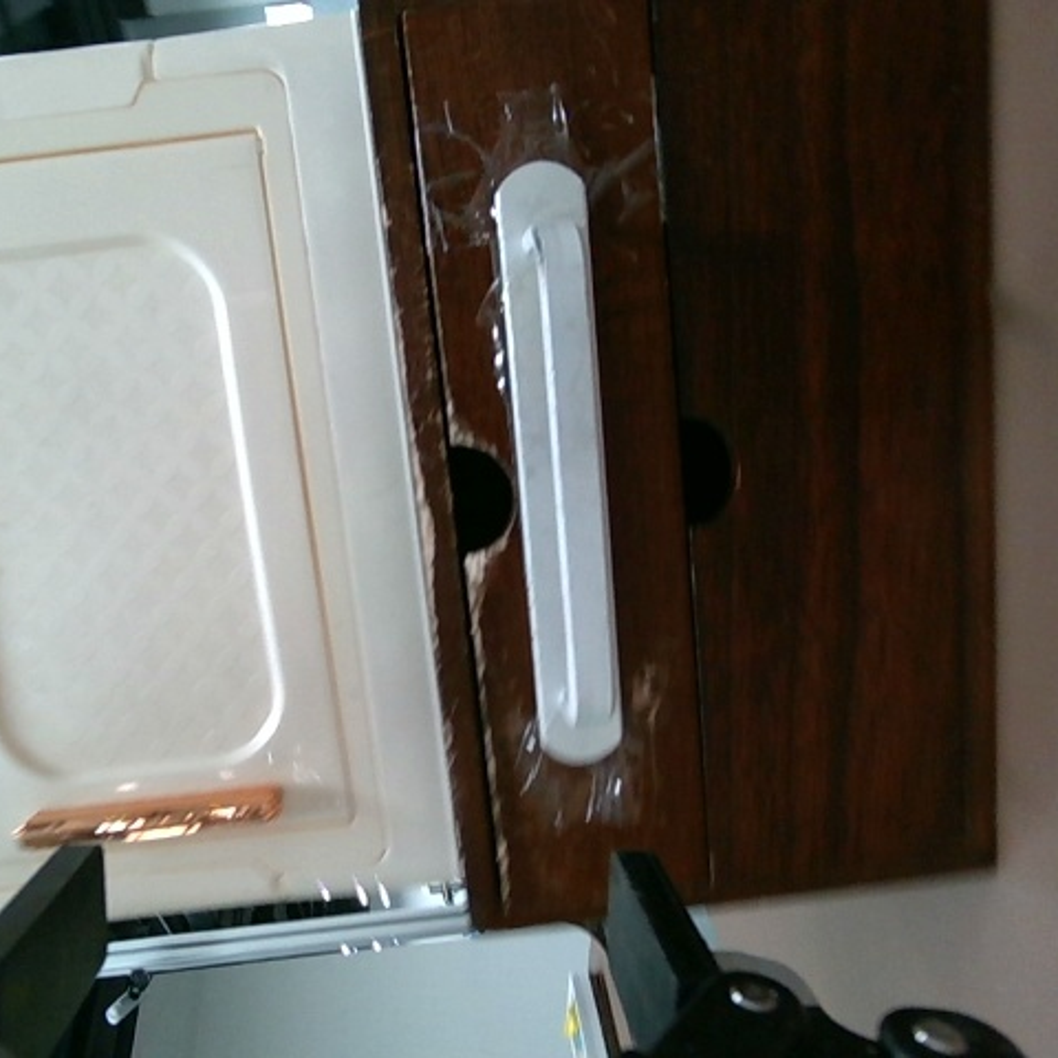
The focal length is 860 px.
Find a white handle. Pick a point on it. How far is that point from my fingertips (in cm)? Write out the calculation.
Where the fingertips would meet: pixel (350, 815), depth ≈ 16.3 cm
White handle: pixel (543, 208), depth ≈ 28.8 cm
Ahead = object depth - fingertip depth = 28.8 - 16.3 = 12.5 cm
Right of the fingertips ≈ 5.6 cm
Down from the fingertips ≈ -16.5 cm
Straight-line distance = √(ahead² + right² + down²) = √(12.5² + 5.6² + (-16.5)²) = 21.4 cm
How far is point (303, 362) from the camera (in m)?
0.323
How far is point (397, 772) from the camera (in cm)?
36.0
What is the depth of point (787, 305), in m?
0.312
